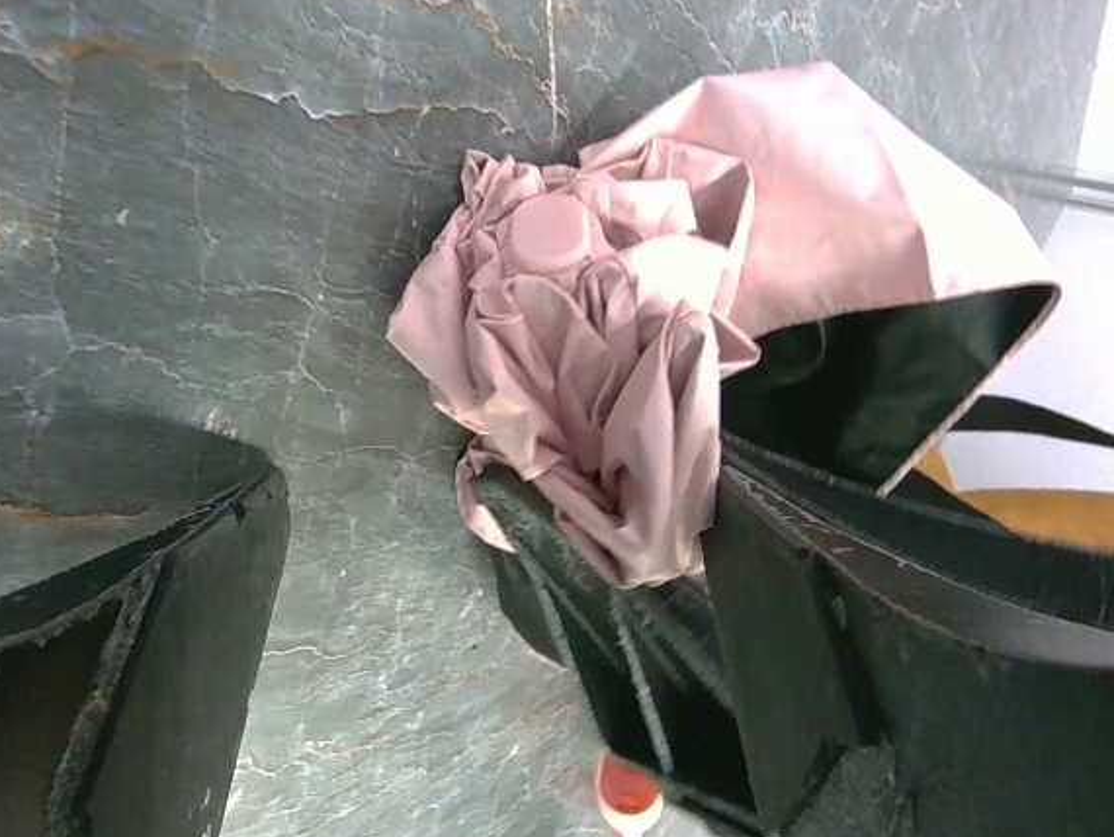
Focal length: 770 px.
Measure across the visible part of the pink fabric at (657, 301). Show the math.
Real size ≈ 12.3 cm
Edge pixels: (457, 466), (888, 113)
Size in pixels = sqrt((888 - 457)^2 + (466 - 113)^2) = 557 px
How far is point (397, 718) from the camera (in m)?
0.22
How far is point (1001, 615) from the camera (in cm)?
8.0
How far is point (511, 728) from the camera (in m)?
0.27
